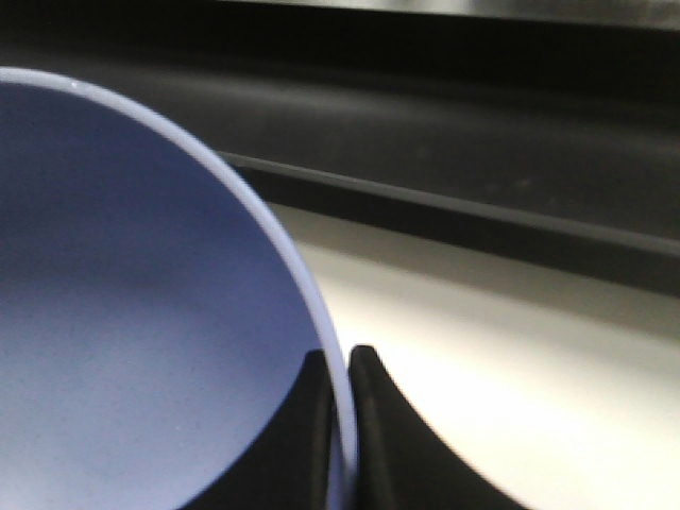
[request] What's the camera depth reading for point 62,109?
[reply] Roughly 11 centimeters from the viewpoint.
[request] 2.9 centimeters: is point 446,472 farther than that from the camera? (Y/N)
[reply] Y.
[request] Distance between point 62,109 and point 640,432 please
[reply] Estimated: 35 centimeters.
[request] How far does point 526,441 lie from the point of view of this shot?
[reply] I'd say 34 centimeters.
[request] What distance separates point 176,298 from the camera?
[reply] It's 14 centimeters away.
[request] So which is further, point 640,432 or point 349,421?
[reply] Point 640,432, by depth.
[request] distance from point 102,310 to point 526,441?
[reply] Around 29 centimeters.
